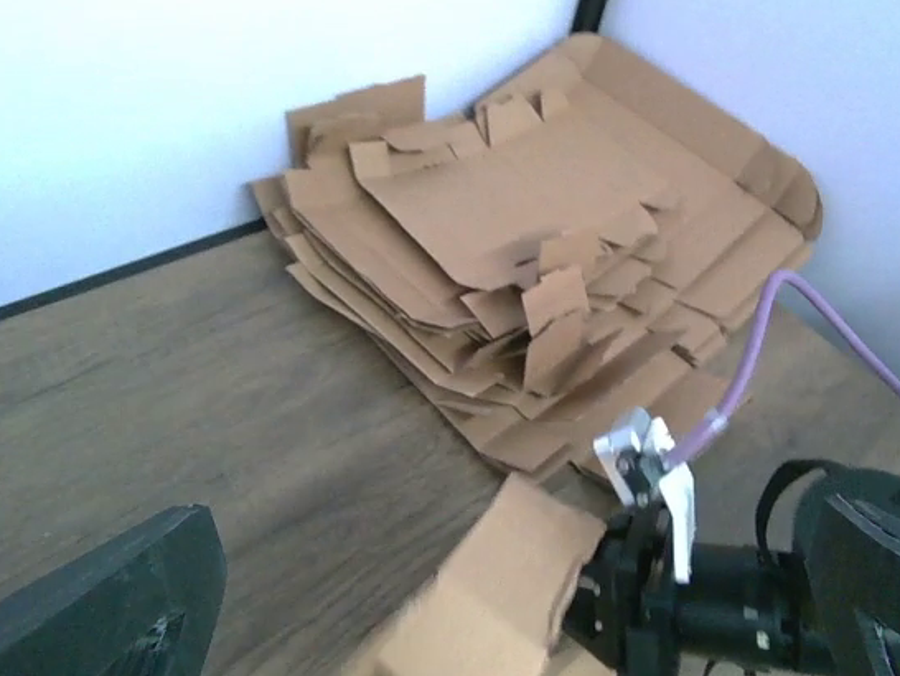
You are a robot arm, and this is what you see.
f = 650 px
### gripper-frame offset to the box at (492,599)?
left by 0.9 centimetres, down by 15.2 centimetres, forward by 12.0 centimetres

